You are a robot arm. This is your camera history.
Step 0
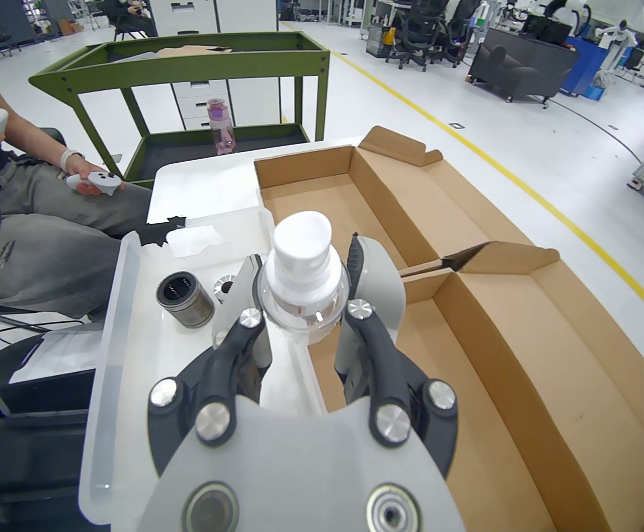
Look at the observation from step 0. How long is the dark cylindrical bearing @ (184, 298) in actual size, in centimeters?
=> 8.1 cm
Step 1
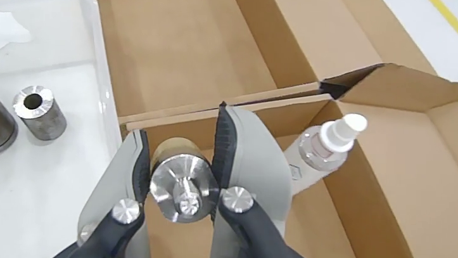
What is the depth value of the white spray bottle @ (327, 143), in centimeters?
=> 22.2 cm
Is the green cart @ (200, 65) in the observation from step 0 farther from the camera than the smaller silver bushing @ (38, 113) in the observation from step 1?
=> yes
